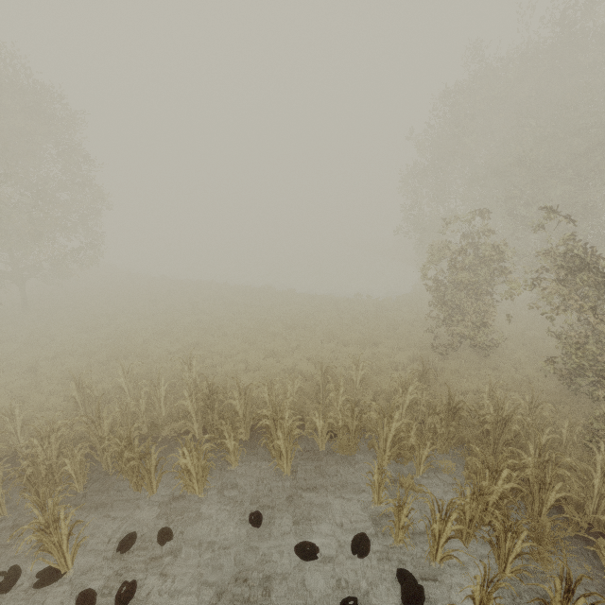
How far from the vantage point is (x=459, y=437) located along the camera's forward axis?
8.23m

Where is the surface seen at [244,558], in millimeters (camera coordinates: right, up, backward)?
(-1091, -4798, -5676)

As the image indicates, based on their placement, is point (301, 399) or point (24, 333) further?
point (24, 333)

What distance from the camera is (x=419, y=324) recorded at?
1633 cm

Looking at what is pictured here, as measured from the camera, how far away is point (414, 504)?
667 cm

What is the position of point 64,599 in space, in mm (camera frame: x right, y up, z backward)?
(-3991, -4991, -5078)

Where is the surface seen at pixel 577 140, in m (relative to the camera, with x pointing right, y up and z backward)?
(12.99, 7.67, -14.31)

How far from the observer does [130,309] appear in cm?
1973

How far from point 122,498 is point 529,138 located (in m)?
21.8

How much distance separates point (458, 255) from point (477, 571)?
316 inches

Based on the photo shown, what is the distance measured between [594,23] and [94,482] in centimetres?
2855

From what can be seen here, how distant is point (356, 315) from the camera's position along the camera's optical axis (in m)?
17.6

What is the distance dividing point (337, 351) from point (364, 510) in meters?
7.16

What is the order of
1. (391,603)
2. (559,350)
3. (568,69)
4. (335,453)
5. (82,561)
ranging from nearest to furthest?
(391,603) → (82,561) → (335,453) → (559,350) → (568,69)

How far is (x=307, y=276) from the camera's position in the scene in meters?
33.8

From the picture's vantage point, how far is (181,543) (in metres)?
5.93

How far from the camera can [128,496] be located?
6883 millimetres

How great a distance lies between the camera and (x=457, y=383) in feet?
35.0

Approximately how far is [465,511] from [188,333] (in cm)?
1285

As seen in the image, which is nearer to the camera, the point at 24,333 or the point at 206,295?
the point at 24,333

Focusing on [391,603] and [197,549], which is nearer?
[391,603]

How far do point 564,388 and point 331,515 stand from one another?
360 inches

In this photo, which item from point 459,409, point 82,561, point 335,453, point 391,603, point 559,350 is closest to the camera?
point 391,603
